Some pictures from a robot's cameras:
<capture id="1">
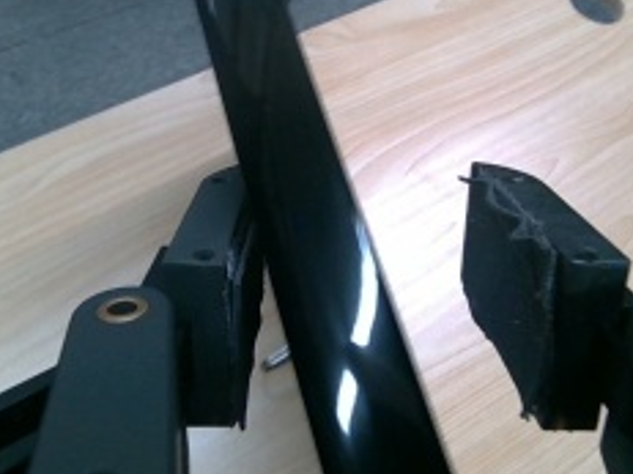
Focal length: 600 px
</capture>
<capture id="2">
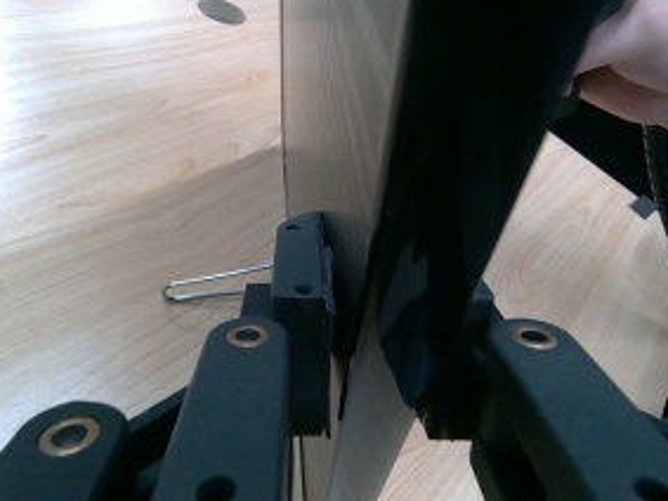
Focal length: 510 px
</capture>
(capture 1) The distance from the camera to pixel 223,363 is 8 centimetres.
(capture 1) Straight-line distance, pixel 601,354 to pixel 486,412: 29 centimetres.
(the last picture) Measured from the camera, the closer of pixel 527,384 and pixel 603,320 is pixel 527,384.
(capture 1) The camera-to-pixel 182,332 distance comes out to 8 centimetres.
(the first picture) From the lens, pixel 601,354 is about 8 centimetres away.
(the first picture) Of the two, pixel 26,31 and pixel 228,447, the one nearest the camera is pixel 228,447.
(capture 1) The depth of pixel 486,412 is 35 centimetres.
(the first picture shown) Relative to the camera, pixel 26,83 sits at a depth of 116 centimetres.
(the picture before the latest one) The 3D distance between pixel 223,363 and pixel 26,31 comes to 135 centimetres.
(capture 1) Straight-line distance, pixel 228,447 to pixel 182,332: 27 centimetres.
